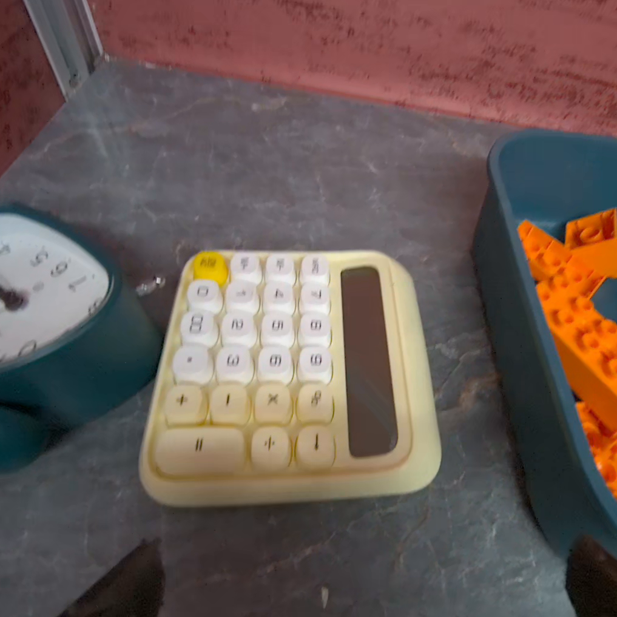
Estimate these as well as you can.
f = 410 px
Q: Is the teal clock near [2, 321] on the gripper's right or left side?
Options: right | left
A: left
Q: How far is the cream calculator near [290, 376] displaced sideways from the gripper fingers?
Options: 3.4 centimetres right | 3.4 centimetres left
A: 3.4 centimetres left
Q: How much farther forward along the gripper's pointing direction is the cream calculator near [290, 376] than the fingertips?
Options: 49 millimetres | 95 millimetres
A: 95 millimetres
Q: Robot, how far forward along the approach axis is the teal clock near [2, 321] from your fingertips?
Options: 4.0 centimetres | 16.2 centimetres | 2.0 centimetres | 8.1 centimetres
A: 8.1 centimetres
